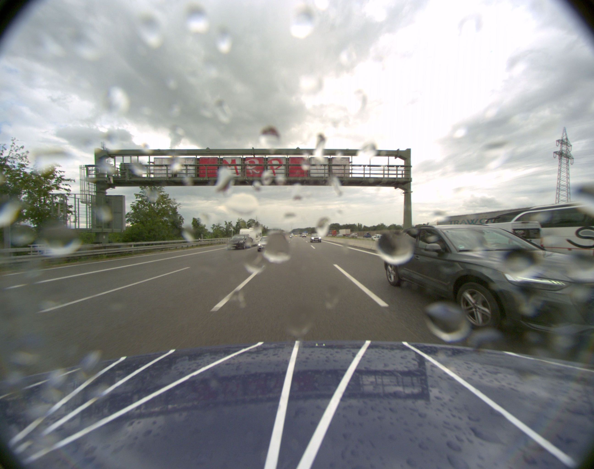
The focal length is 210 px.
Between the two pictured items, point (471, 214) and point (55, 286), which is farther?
point (471, 214)

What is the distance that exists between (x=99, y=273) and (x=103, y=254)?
7.38 m

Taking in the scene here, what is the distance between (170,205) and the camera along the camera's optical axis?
2095 inches

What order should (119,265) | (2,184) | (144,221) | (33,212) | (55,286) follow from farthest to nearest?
(144,221) → (2,184) → (33,212) → (119,265) → (55,286)

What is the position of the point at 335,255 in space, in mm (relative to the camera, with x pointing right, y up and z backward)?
(2819, -1383, -15621)

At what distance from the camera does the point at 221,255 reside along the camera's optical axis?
1767cm

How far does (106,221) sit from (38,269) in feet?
23.4

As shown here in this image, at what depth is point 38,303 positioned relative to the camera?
555cm

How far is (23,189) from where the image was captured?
27.8 m

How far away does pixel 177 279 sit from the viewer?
823cm

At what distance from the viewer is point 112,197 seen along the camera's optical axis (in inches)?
697

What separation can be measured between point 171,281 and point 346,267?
739cm

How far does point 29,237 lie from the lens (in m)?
19.8

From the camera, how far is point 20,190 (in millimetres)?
27832

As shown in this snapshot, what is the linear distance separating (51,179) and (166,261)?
25296mm

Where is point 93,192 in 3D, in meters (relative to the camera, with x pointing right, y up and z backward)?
(-16.49, 3.58, -16.78)

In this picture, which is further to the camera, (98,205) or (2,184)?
(2,184)

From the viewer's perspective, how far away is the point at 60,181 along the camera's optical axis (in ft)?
82.5

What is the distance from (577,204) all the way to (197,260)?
24334mm

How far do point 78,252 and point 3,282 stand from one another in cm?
754

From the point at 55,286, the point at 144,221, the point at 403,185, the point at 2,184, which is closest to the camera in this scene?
the point at 55,286

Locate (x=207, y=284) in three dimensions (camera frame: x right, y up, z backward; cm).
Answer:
(-310, -164, -711)

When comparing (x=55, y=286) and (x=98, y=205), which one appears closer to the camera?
(x=55, y=286)
